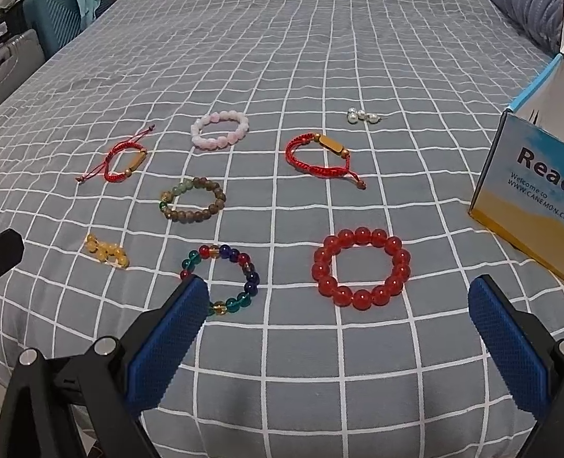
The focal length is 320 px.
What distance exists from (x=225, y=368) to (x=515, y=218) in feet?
0.830

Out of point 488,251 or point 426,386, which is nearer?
point 426,386

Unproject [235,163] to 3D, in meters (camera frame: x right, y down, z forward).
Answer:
(-0.049, -0.066, 0.326)

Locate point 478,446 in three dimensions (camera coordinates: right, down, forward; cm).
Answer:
(11.3, 14.6, 14.2)

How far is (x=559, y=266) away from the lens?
7.78 inches

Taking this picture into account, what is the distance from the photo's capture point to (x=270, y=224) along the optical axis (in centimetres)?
27.5

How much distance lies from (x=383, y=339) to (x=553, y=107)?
1.223 ft

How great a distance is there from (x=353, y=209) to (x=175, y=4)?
3.336 ft

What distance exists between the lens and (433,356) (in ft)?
0.603

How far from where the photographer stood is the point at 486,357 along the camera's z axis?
0.174 m

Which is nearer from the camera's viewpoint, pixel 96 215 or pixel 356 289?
pixel 356 289

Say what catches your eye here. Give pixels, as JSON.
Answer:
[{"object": "multicolour bead bracelet", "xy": [224, 278]}, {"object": "red bead bracelet", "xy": [361, 269]}, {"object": "pink bracelet", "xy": [220, 129]}]

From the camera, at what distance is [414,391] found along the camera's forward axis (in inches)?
6.84

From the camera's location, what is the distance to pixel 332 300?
8.81 inches

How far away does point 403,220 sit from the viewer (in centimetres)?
26.2

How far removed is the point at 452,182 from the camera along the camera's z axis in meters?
0.278

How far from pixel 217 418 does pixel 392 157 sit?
0.281 meters

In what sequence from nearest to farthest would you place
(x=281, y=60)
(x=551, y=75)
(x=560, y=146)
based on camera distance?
(x=560, y=146), (x=551, y=75), (x=281, y=60)
